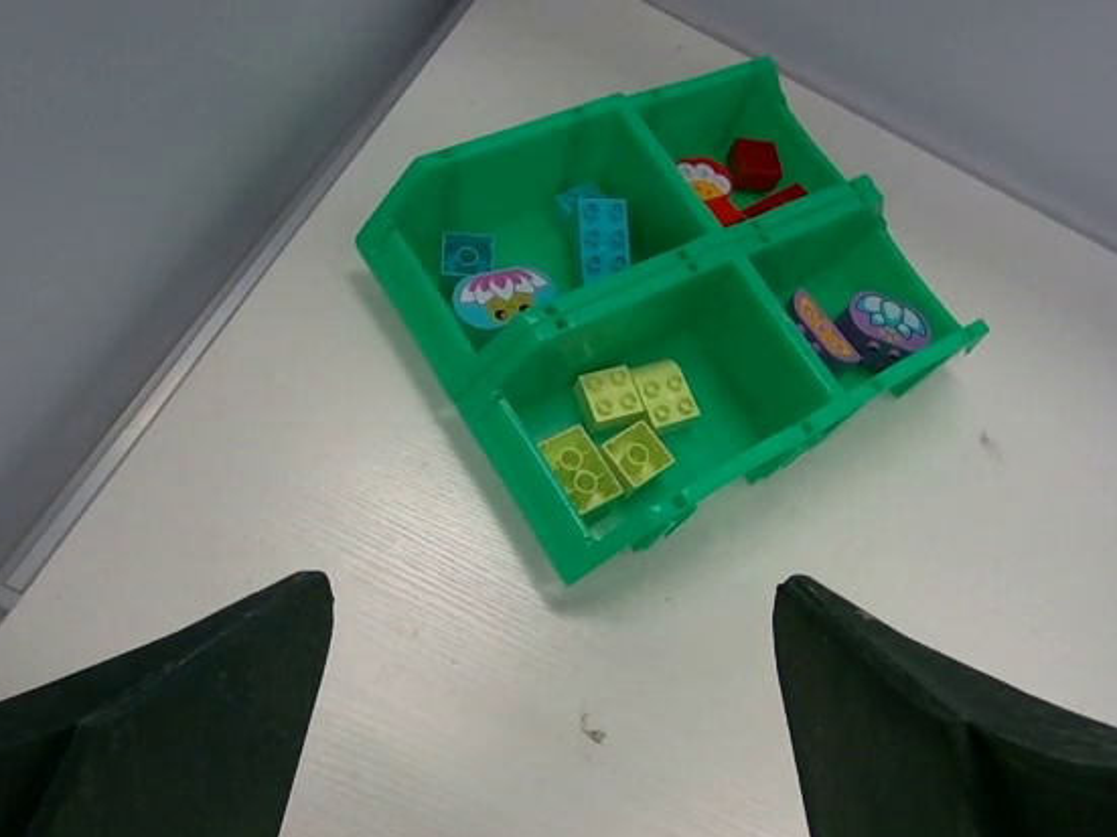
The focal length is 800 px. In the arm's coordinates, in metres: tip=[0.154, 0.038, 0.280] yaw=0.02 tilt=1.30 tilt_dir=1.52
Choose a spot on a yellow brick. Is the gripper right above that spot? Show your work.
Yellow brick: at (661, 386)
Spot straight below the gripper: (429, 747)
Error right in the picture ≈ 0.119 m
Error up in the picture ≈ 0.207 m
Picture right, in the arm's axes = (cos(yaw), sin(yaw)) = (cos(0.02), sin(0.02)) = (1.000, 0.020)
Picture up, in the arm's axes = (-sin(yaw), cos(yaw)) = (-0.020, 1.000)
Move = error right · picture right + error up · picture up = 0.119 · (1.000, 0.020) + 0.207 · (-0.020, 1.000) = (0.115, 0.209) m
Target = tip + move = (0.154, 0.038) + (0.115, 0.209) = (0.269, 0.247) m
Length of the move = √(0.115² + 0.209²) = 0.239 m
Lined up (within 0.02 m)? 0.239 ≥ 0.02, so no
